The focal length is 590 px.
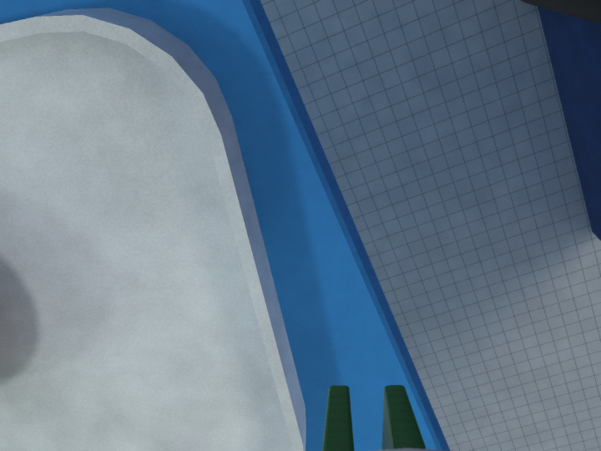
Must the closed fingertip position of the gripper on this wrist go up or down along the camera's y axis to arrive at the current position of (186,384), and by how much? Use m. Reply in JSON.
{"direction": "down", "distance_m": 0.029}

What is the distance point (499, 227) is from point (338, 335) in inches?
35.83

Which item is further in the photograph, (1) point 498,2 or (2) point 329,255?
(1) point 498,2

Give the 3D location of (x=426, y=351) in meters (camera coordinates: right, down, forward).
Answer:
(0.263, 0.261, 1.218)

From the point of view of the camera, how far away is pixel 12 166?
22.3 cm

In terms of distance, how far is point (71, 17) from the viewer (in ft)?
0.587

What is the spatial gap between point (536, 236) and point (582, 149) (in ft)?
0.653

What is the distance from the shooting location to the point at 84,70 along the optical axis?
0.206 m

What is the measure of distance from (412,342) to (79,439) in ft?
3.269

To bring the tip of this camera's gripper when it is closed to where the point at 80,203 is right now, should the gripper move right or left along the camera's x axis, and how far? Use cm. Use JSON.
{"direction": "left", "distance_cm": 10.0}

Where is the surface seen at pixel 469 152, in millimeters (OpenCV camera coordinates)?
(298, -129, 1031)

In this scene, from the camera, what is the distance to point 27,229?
23.4cm

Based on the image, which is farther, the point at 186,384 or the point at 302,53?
the point at 302,53

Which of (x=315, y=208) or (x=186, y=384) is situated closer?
(x=315, y=208)

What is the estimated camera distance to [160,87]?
0.681ft

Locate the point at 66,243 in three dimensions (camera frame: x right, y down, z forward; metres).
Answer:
(-0.095, 0.007, 0.236)

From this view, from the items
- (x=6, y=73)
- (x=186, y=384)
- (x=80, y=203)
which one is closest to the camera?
(x=6, y=73)

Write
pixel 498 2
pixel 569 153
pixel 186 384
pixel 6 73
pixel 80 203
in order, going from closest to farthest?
pixel 6 73 → pixel 80 203 → pixel 186 384 → pixel 498 2 → pixel 569 153

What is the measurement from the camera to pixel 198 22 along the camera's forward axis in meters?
0.201

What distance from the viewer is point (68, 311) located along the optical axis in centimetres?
25.1

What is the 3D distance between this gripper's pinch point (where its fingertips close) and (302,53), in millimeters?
903

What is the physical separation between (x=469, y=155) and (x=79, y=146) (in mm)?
905

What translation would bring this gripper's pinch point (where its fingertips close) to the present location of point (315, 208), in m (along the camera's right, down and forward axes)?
(-0.009, -0.050, 0.098)

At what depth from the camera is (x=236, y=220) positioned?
206mm

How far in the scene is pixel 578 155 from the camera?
994mm

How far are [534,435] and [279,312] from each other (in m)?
1.259

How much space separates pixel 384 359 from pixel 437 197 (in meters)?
0.848
